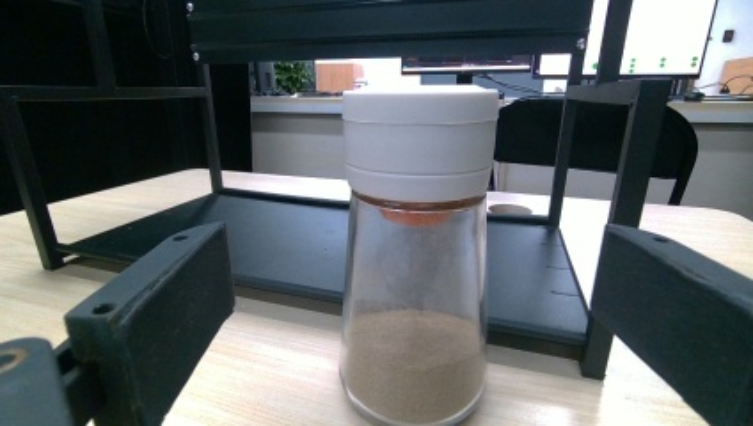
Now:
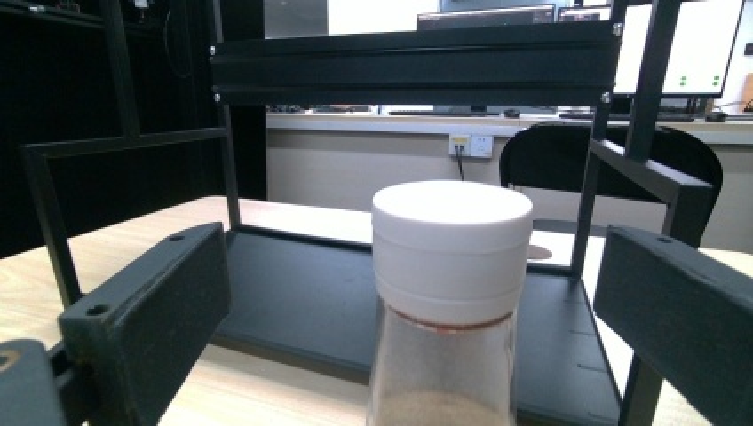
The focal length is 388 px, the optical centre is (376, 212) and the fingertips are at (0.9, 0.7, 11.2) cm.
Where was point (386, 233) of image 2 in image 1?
[356, 114]
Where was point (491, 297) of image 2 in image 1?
[459, 173]
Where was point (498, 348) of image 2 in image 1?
[470, 235]
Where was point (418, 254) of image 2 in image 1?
[387, 129]
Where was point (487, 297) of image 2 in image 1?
[456, 173]
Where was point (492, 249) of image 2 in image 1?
[461, 122]
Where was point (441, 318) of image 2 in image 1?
[411, 197]
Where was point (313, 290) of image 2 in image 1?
[294, 239]
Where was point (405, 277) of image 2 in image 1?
[375, 157]
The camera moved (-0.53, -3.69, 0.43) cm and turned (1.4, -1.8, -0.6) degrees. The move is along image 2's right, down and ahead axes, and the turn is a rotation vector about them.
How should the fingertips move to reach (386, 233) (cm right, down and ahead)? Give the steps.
Match in image 1: (356, 114)
Lens distortion: small
Without the rotation = (356, 114) rotated by (-1.4, 1.8, 0.6) degrees = (369, 124)
Shift in y = 124 − 233 = -109 px
Pixels from centre = 124 − 212 = -88 px
Depth = (focal length × move down − pixels from centre × move ahead) / shift = (388 × (-3.69) − (-88) × 0.43) / (-109) = (-1431.72 − (-37.84)) / (-109) = -1393.88 / (-109) = 12.8 cm
Right of the camera = (x − centre x) × depth / focal length = (386 − 376) × 12.8 / 388 = 0.3 cm
Down from the camera = (y − centre y) × depth / focal length = (233 − 212) × 12.8 / 388 = 0.7 cm
From the fingertips = (right, down, depth) − fingertips = (0.3, 0.7, 12.8) − (0.9, 0.7, 11.2) = (-0.6, 0.0, 1.6) cm
Would closing now pinch that exact spot? maybe
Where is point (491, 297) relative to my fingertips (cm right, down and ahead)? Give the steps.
Match in image 1: (459, 173)
Lens distortion: small
Without the rotation = (459, 173) rotated by (-1.4, 1.8, 0.6) degrees = (472, 183)
Shift in y = 183 − 297 = -114 px
Pixels from centre = 183 − 212 = -29 px
Depth = (focal length × move down − pixels from centre × move ahead) / shift = (388 × (-3.69) − (-29) × 0.43) / (-114) = (-1431.72 − (-12.47)) / (-114) = -1419.25 / (-114) = 12.4 cm
Right of the camera = (x − centre x) × depth / focal length = (491 − 376) × 12.4 / 388 = 3.7 cm
Down from the camera = (y − centre y) × depth / focal length = (297 − 212) × 12.4 / 388 = 2.7 cm
From the fingertips = (right, down, depth) − fingertips = (3.7, 2.7, 12.4) − (0.9, 0.7, 11.2) = (2.8, 2.0, 1.2) cm
Would closing now pinch that exact spot? no
